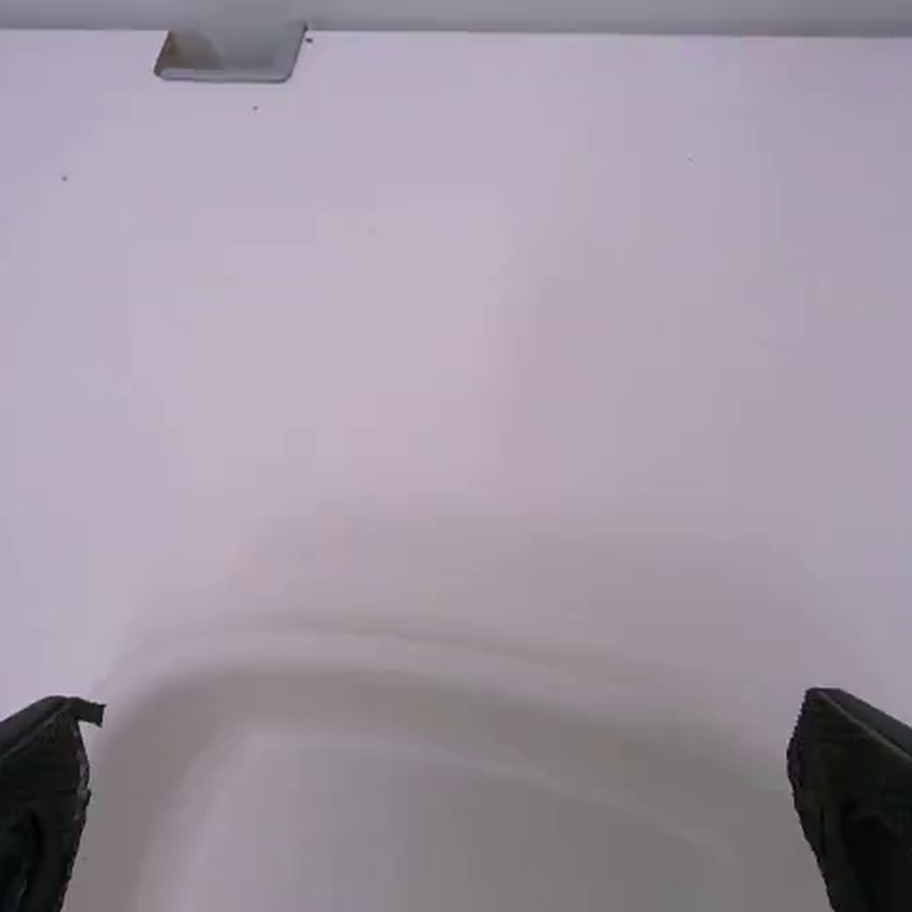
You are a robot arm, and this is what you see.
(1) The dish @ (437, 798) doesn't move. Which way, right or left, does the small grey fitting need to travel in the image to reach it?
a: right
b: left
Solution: a
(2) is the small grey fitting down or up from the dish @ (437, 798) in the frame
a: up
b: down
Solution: a
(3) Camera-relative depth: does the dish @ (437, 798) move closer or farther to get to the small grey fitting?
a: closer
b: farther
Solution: b
